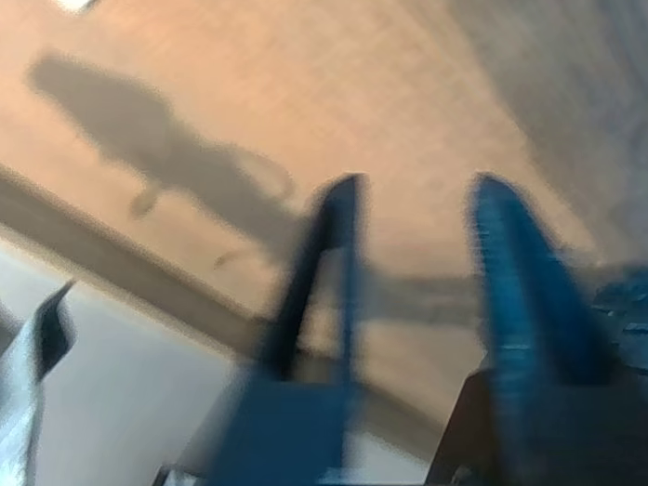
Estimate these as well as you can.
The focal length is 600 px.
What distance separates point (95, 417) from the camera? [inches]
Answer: 29.9 inches
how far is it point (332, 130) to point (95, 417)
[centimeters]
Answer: 55.7 centimeters
